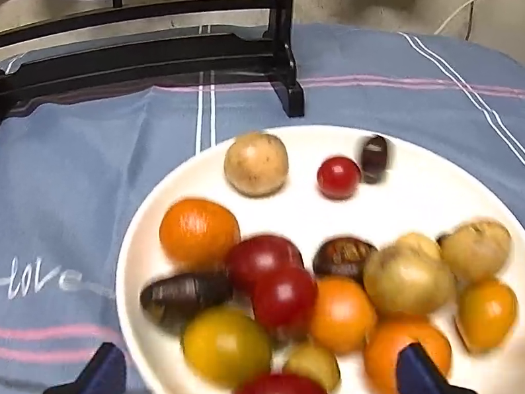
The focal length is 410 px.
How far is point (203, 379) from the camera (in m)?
0.18
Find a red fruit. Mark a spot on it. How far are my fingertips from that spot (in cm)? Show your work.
Where the fingertips would meet: pixel (258, 343), depth ≈ 13.1 cm
Red fruit: pixel (283, 298), depth ≈ 17.5 cm
Forward = object depth - fingertip depth = 17.5 - 13.1 = 4.4 cm
Right of the fingertips ≈ 1.1 cm
Down from the fingertips ≈ -0.8 cm
Total distance = √(forward² + right² + down²) = √(4.4² + 1.1² + (-0.8)²) = 4.6 cm
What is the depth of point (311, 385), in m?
0.15
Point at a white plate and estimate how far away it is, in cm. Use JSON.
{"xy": [425, 189], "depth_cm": 28.5}
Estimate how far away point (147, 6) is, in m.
0.35
